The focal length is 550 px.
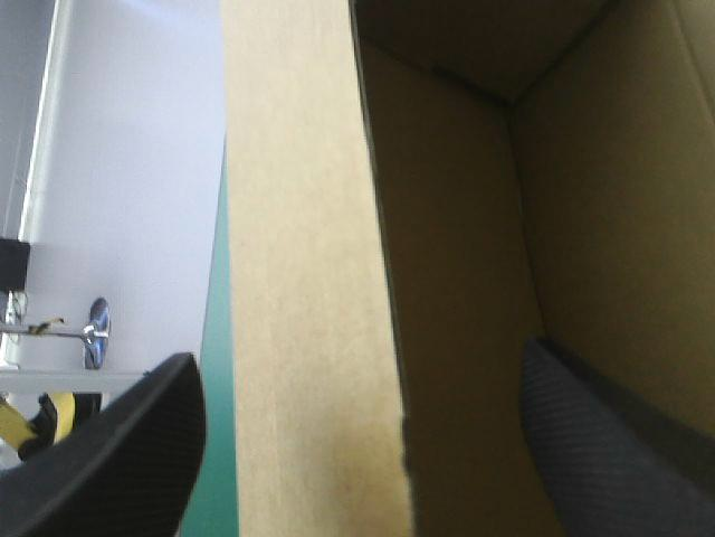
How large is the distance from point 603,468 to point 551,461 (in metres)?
0.021

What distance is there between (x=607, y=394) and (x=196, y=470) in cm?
8.0

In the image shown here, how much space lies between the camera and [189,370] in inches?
4.35

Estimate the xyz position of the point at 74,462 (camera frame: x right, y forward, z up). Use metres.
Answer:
(-0.039, 0.077, -0.031)

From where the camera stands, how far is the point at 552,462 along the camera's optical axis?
0.341ft

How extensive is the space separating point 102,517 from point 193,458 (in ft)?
0.121

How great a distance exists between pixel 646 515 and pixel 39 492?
3.04 inches

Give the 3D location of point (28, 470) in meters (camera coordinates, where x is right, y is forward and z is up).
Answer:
(-0.044, 0.076, -0.031)

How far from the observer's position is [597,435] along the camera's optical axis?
0.086m

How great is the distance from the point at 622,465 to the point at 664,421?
10 millimetres

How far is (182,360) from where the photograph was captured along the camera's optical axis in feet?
0.362

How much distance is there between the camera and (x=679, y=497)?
65mm

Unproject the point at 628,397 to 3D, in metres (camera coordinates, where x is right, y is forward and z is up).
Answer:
(0.045, 0.090, -0.025)

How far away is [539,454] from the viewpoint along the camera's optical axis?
110 mm

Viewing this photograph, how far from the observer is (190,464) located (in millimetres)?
110

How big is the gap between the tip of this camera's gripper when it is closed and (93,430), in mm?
53

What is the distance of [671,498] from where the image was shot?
0.066 m

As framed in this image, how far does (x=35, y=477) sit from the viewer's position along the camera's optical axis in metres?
0.074

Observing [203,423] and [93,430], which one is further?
[203,423]

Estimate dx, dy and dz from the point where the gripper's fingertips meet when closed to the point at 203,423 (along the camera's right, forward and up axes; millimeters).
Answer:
(-34, 0, -8)

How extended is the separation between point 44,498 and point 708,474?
8.1 cm
